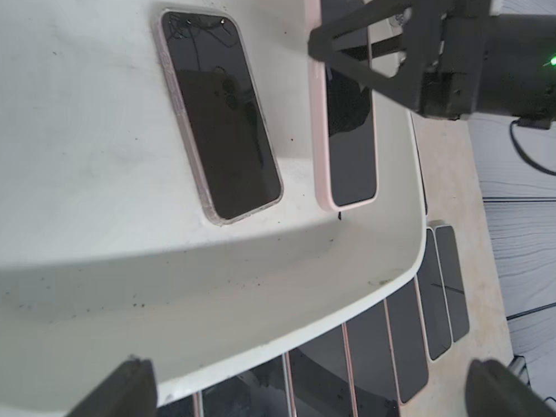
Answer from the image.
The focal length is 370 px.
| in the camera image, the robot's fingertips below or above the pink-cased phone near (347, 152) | Below. |
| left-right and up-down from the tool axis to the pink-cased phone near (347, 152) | 3.3 cm to the right, 2.3 cm down. |
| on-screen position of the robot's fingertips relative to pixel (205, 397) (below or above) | Above. |
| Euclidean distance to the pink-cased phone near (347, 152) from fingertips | 16.8 cm. |
